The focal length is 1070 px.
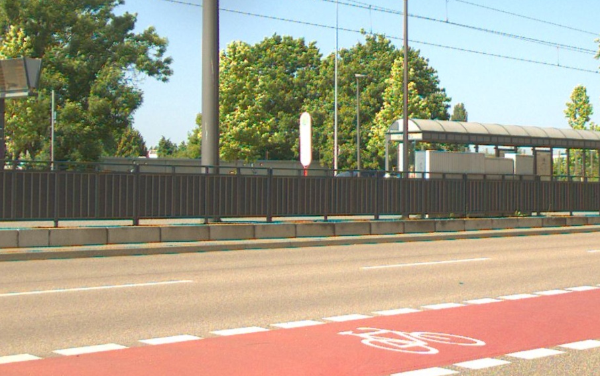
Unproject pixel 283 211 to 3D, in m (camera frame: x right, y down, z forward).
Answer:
(-0.29, 0.42, 19.73)

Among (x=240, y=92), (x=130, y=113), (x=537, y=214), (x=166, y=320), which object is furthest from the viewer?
(x=130, y=113)

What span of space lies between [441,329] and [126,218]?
8407 mm

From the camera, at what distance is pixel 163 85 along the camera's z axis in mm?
68660

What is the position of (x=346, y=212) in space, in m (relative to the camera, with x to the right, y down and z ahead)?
(0.91, 0.45, 20.90)

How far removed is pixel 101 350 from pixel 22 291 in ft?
13.6

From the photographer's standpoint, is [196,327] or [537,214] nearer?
[196,327]

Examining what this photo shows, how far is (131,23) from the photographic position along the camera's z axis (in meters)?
69.3

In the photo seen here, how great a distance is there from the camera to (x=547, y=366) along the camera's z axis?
27.3 feet

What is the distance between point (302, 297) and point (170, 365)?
4362 millimetres

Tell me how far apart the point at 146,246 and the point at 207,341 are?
8.38m

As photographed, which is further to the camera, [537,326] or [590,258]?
[590,258]

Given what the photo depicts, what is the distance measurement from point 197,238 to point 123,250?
1605mm

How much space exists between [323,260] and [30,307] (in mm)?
6898

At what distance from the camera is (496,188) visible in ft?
79.5

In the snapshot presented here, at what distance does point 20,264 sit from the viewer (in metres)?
15.6

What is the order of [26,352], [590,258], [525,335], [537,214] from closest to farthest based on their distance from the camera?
[26,352]
[525,335]
[590,258]
[537,214]

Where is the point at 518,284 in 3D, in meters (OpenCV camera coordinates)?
(2.90, 1.23, 14.09)

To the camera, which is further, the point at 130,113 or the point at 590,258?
the point at 130,113

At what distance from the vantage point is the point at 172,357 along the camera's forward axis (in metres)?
8.67

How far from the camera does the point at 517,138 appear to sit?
1702 inches

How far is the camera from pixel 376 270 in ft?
52.0

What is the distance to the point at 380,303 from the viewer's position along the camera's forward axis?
12004 mm
